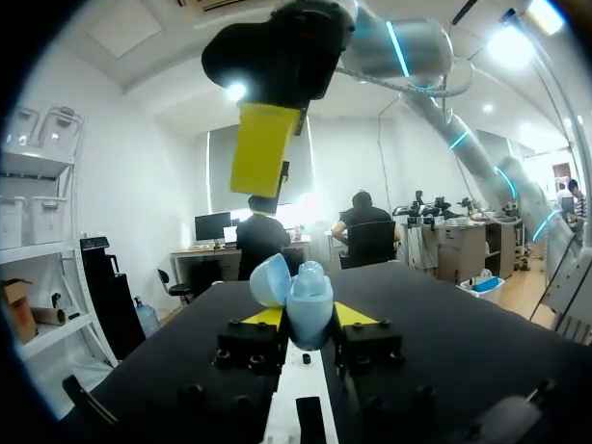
> Depth to point (253, 168), please. Round it. Answer in a sentence.
I'd estimate 0.10 metres.
> How long would a straight line from point (367, 257) to point (199, 340) be? Round it. Answer in a sentence.
They're about 1.36 metres apart.
> What depth would a depth sensor at the camera report for point (431, 254)? Round it. Answer in a sentence.
I'd estimate 1.74 metres.
> hey which is further back, point (367, 257) or point (443, 348)
Answer in a sentence.
Point (367, 257) is further.
> Is it point (199, 340) or point (221, 75) that's closer to the camera? Answer in a sentence.
Point (221, 75) is in front.
